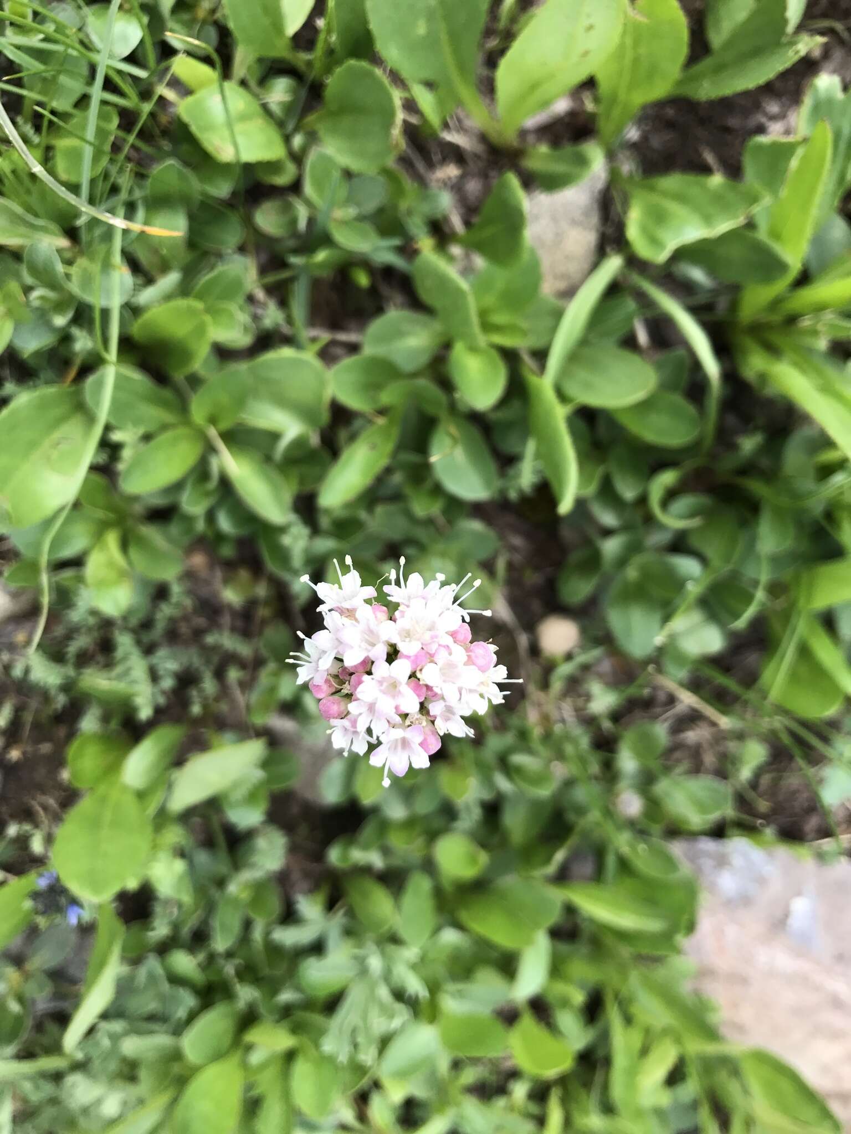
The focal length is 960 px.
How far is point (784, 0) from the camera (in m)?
0.195
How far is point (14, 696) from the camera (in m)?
0.231
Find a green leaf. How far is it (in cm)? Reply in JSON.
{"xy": [793, 216], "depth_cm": 21.3}
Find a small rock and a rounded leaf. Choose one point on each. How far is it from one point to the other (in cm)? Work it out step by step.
Small rock: at (568, 232), depth ≈ 23.4 cm
Rounded leaf: at (103, 843), depth ≈ 21.2 cm
Gap in the image plane ≈ 17.7 cm
Depth gap = 23.4 - 21.2 = 2.2 cm
Distance = √(gap in the image plane² + depth gap²) = √(17.7² + 2.2²) = 17.8 cm
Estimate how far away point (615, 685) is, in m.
0.272
